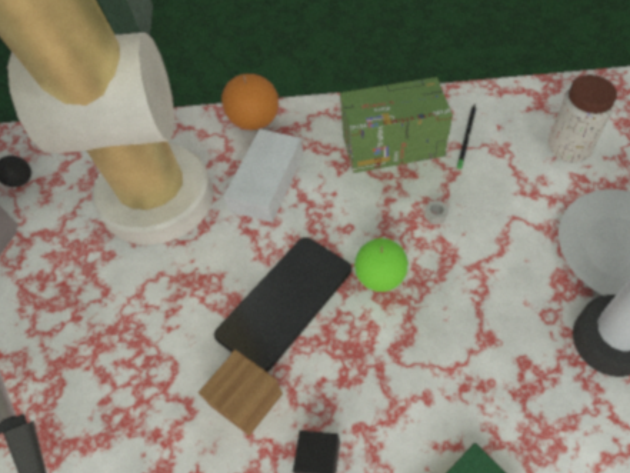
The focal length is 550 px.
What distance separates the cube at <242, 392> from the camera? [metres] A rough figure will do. 0.53 m
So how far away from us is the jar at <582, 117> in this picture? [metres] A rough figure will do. 0.64 m
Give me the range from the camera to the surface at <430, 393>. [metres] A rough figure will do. 0.56 m
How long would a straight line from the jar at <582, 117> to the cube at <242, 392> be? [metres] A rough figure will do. 0.50 m
